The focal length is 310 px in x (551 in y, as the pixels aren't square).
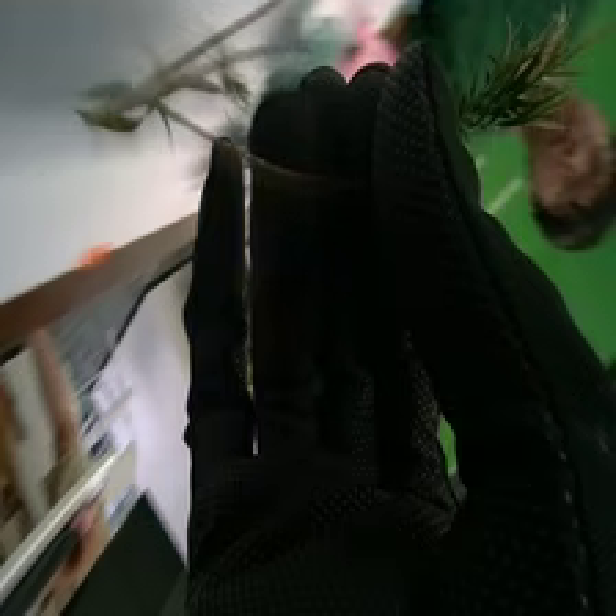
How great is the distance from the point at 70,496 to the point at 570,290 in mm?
1584

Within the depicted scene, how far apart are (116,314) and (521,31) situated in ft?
8.316

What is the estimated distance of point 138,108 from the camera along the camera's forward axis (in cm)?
13.0

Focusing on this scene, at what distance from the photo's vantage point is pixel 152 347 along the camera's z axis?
2545 millimetres

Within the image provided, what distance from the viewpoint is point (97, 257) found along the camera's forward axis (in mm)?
171

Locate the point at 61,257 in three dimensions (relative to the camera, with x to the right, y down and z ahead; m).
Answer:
(-0.121, -0.013, 0.149)

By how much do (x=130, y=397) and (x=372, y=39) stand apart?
2.889 metres

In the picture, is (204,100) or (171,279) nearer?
(204,100)

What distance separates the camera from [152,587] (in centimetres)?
70.7

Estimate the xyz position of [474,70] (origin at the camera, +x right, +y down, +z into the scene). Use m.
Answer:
(0.422, -0.343, 0.797)

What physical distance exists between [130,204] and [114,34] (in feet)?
0.246

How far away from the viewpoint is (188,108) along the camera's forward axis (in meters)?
0.155

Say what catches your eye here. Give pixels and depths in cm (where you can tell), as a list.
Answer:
- green needle sprig (521, 81)
- pale twig (171, 75): 13.2 cm

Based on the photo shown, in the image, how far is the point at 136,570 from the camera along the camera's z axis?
69.7 cm

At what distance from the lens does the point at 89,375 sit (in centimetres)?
240.2

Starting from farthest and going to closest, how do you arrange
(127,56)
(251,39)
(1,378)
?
(1,378), (251,39), (127,56)

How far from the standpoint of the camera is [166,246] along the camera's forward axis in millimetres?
231

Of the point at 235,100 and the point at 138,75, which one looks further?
the point at 235,100
